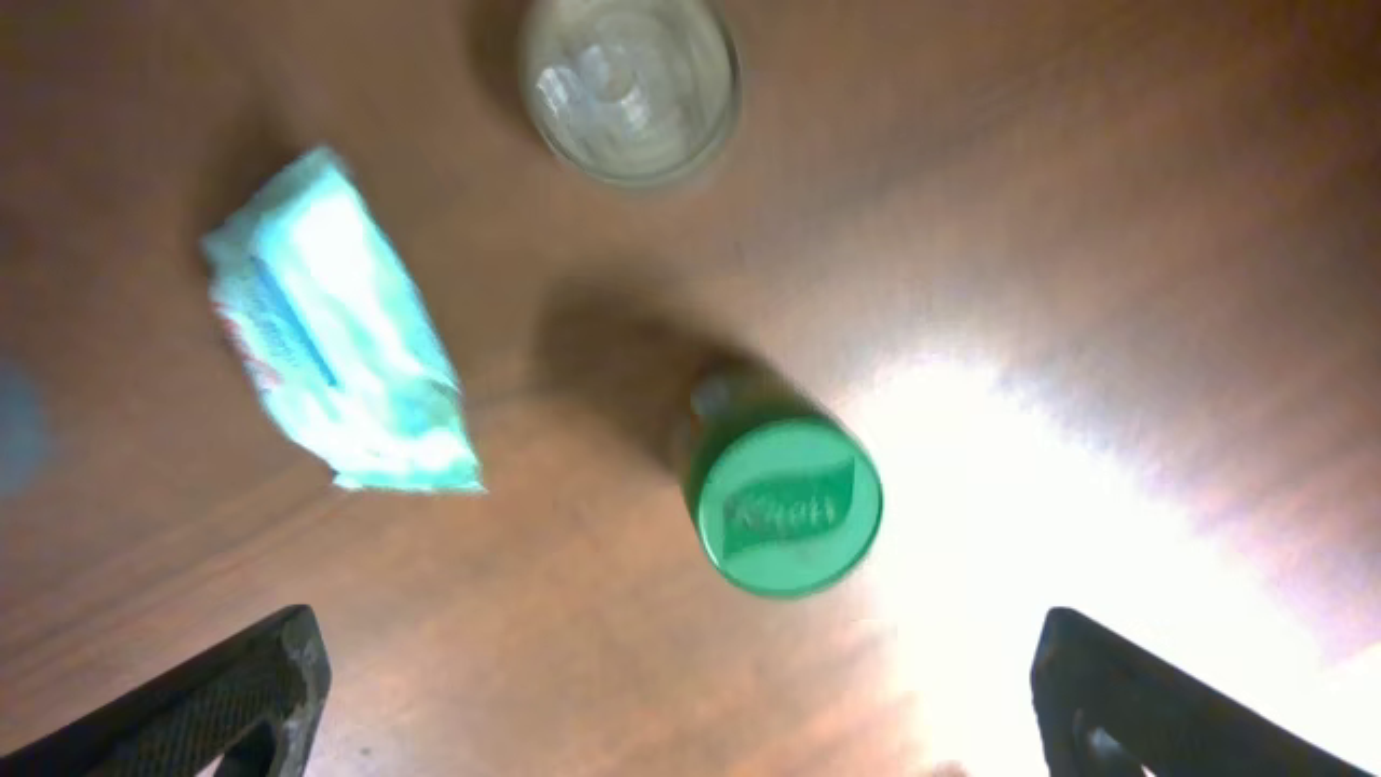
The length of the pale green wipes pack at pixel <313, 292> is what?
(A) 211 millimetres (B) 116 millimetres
B

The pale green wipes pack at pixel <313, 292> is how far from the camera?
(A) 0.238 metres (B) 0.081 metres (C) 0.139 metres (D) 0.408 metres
A

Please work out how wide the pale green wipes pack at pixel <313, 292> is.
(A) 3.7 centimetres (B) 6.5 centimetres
B

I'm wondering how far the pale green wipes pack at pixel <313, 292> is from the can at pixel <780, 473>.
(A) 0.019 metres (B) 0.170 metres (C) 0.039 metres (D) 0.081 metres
B

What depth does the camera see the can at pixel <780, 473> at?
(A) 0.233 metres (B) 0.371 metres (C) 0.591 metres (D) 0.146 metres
A

